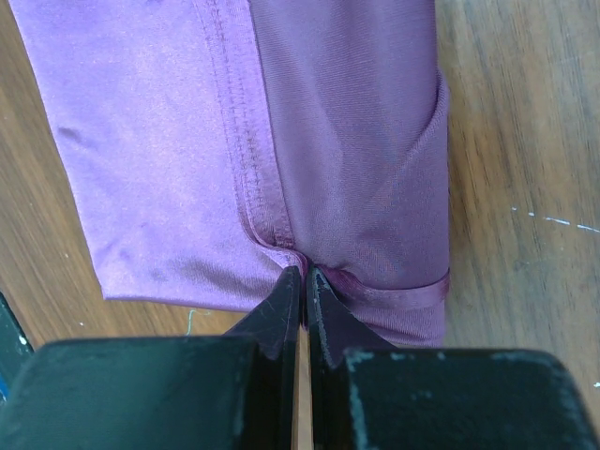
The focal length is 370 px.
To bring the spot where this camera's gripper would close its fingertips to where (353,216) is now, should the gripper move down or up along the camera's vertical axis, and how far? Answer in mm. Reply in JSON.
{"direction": "up", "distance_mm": 23}

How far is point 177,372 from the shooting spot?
32 millimetres

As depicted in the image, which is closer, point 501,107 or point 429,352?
point 429,352

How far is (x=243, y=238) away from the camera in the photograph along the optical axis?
0.495 ft

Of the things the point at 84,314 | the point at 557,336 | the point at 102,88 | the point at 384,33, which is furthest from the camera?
the point at 84,314

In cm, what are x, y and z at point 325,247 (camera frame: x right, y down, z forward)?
(0.7, 0.6, 13.6)

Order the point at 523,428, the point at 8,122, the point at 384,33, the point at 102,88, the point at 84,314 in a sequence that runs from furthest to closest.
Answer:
the point at 84,314 > the point at 8,122 > the point at 102,88 > the point at 384,33 > the point at 523,428

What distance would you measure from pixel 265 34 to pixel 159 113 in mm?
56

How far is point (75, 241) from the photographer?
0.207 meters

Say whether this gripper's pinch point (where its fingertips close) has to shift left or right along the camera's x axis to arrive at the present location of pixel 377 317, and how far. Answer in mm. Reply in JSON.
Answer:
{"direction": "right", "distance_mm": 26}

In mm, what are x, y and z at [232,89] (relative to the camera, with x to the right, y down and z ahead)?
(-28, -52, 135)

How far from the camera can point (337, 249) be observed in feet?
0.438

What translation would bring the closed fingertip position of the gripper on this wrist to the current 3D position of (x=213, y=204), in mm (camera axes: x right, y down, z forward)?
(-38, -29, 3)

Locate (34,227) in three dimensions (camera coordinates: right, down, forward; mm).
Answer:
(-162, -2, 216)

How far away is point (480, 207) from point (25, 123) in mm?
219

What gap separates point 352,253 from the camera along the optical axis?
0.429 feet

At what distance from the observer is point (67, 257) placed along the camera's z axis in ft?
0.705

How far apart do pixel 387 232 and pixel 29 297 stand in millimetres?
250

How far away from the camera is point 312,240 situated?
138 mm

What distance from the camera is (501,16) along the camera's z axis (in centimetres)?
10.3

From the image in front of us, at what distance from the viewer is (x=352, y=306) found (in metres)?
0.133

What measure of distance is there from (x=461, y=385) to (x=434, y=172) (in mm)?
93

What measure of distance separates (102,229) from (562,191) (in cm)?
18.8

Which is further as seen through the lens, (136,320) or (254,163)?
(136,320)

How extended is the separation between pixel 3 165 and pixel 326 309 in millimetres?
216

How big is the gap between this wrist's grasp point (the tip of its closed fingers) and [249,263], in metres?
0.023

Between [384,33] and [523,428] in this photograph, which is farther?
[384,33]
